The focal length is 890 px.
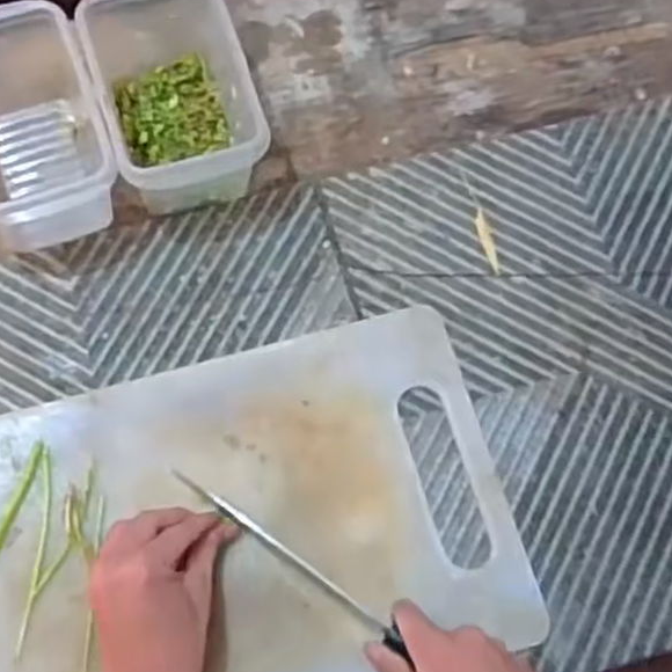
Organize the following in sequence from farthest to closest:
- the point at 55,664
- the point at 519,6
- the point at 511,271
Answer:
the point at 519,6
the point at 511,271
the point at 55,664

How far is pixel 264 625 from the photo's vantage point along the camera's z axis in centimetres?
59.4

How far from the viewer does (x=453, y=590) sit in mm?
602

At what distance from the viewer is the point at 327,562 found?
59.4cm

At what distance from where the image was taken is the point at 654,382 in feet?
2.217

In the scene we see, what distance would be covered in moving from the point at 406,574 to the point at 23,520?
26.1 cm

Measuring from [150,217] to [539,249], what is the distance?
0.982ft

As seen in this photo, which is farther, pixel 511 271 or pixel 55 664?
pixel 511 271

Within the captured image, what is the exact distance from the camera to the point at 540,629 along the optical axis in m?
0.602

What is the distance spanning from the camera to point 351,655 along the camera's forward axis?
0.587m

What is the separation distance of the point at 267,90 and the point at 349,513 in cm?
34.7

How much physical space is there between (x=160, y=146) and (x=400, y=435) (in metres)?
0.285

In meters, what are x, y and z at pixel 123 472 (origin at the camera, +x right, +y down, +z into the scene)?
(-0.147, 0.094, 0.608)

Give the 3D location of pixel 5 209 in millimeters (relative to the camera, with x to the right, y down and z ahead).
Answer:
(-223, -86, 589)

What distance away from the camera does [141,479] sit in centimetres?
60.8

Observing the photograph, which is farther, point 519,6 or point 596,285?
point 519,6

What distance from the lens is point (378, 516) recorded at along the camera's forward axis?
24.07 inches

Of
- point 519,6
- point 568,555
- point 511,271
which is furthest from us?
point 519,6

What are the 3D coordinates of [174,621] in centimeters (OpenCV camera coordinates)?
(-9.5, 16.8, 51.7)

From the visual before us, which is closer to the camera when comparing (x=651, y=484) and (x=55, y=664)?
(x=55, y=664)

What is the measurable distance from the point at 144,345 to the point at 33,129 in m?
0.203

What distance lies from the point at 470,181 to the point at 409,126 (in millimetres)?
68

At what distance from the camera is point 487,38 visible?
0.762 m
